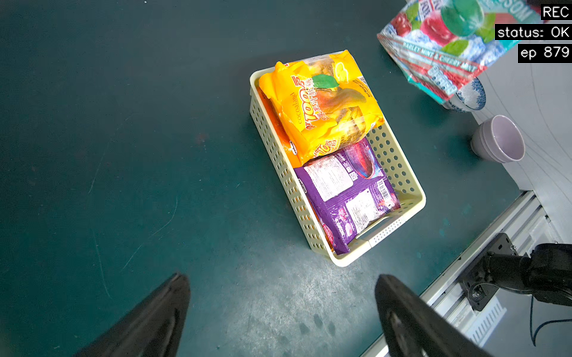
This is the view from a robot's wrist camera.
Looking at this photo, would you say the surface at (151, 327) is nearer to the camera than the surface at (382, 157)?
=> yep
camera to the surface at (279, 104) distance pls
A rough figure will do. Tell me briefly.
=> It's 27 cm away.
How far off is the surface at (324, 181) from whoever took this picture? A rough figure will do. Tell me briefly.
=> Its depth is about 30 cm.
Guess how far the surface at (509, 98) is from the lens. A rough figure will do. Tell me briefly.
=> I'd estimate 53 cm.
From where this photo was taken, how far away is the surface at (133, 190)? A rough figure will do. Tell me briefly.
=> Roughly 29 cm.
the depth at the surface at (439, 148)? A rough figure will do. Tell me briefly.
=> Roughly 49 cm from the viewpoint.
